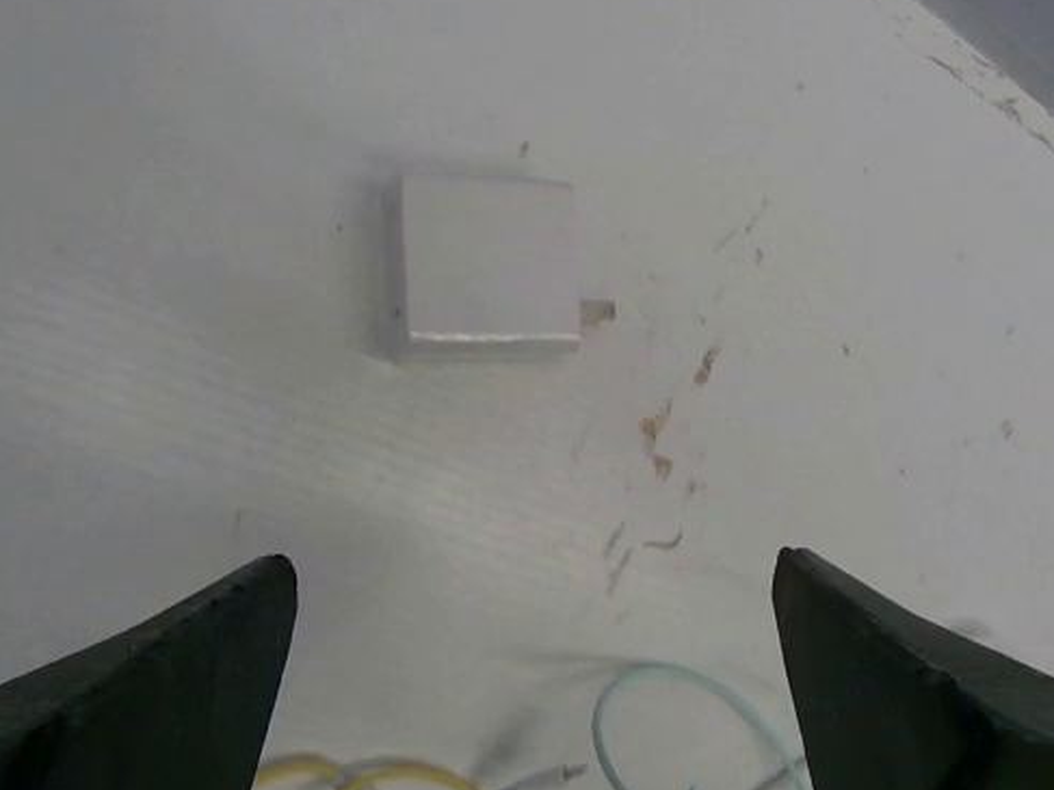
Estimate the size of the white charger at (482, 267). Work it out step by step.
Real span ≈ 5.6 cm
Endpoints: (390, 267), (574, 267)
Span in pixels = 574 − 390 = 184 px
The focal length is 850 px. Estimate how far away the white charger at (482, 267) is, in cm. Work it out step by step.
Distance = focal length × real span ÷ span in pixels = 850 × 5.6 ÷ 184 = 25.9 cm
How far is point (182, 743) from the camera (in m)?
0.10
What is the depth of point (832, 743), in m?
0.12
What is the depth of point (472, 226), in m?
0.25
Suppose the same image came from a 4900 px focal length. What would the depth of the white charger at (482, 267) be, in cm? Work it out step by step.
Distance = focal length × real span ÷ span in pixels = 4900 × 5.6 ÷ 184 = 149.1 cm
